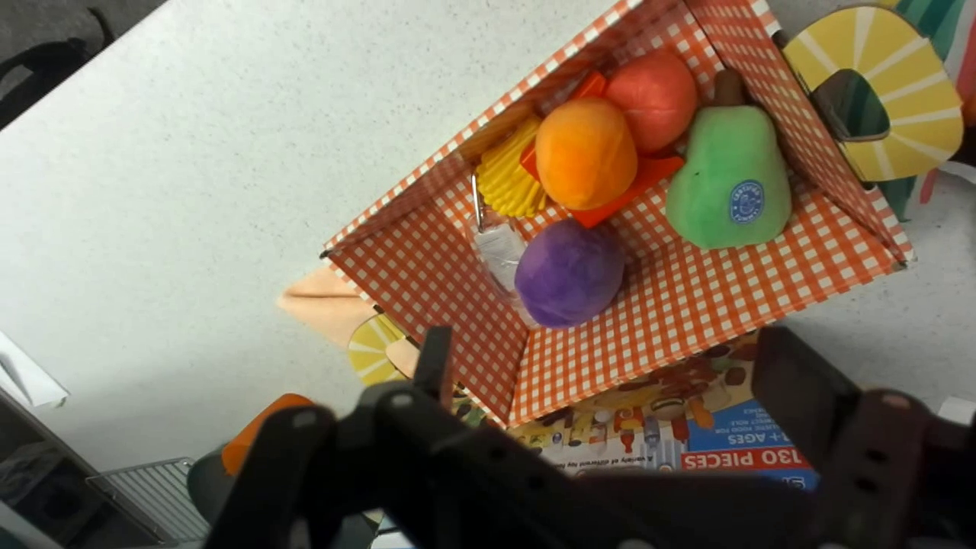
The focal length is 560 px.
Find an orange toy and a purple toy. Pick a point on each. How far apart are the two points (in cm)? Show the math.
Orange toy: pixel (584, 142), depth: about 28.3 cm
Purple toy: pixel (570, 265), depth: about 34.4 cm
Offset in the image plane: about 6.1 cm
Depth offset = 34.4 - 28.3 = 6.1 cm
Total distance = sqrt(offset in the image plane^2 + depth offset^2) = sqrt(6.1^2 + 6.1^2) = 8.6 cm
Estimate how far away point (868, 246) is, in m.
0.277
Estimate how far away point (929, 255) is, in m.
0.357
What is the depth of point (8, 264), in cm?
58.3
